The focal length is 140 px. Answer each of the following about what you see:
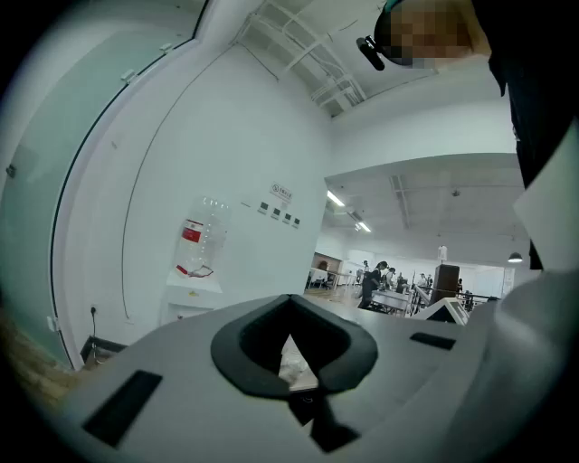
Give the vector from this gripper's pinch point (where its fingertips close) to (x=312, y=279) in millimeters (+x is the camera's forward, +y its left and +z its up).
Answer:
(4113, -734, -1571)

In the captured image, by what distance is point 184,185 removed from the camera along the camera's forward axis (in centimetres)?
69.5

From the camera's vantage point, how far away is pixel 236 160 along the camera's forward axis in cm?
89.3

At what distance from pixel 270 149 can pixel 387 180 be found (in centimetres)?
287.3

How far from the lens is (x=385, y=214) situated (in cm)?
398.4

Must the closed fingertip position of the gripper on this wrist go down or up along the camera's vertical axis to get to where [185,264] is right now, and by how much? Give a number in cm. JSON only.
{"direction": "down", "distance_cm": 12.5}

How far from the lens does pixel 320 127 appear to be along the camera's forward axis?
1.465 metres

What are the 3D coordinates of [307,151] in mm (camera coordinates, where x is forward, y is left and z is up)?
(1325, -186, 830)

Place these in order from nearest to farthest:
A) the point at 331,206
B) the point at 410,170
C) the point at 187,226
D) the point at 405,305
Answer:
the point at 187,226
the point at 410,170
the point at 405,305
the point at 331,206

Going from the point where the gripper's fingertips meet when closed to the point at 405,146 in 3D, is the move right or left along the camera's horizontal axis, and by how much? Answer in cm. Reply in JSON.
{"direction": "right", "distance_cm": 105.5}

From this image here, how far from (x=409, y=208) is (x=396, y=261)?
1847mm

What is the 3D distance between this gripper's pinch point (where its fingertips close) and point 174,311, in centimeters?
74.2

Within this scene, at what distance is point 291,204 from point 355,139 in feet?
3.717

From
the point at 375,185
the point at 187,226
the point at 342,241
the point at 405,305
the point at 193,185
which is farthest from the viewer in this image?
the point at 342,241

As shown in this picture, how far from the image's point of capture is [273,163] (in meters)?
1.085

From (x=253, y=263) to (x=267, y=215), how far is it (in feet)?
1.289

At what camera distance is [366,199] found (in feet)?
11.701

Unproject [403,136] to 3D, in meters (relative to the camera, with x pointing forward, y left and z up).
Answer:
(0.937, -1.098, 0.909)

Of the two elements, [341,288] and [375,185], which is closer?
[375,185]

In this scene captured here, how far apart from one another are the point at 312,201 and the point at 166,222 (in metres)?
1.257

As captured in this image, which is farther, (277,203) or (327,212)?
(327,212)

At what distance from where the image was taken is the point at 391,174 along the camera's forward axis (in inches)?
43.95

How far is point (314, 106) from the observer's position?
1.389 metres

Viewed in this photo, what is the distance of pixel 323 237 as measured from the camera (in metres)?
4.262

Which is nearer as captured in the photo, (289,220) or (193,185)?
(193,185)

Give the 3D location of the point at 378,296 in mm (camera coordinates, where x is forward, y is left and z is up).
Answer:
(2262, -1756, -1316)

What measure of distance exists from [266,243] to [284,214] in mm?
300
